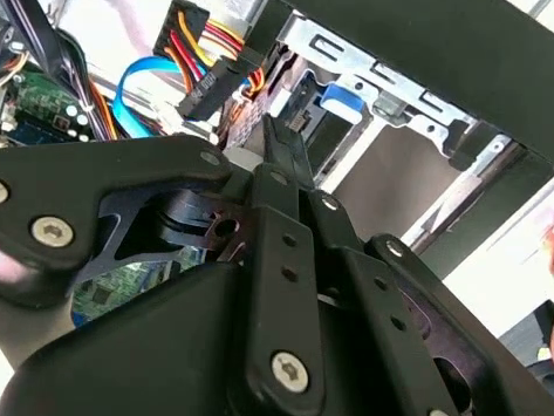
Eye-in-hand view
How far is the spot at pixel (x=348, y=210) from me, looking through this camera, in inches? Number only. 12.9
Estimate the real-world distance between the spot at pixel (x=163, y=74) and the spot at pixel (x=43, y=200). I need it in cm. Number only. 26.6
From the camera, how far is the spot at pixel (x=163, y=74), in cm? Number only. 32.1
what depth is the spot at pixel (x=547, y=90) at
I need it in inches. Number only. 6.6
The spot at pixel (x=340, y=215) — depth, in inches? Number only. 5.2
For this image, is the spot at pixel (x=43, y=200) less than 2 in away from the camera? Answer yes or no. no
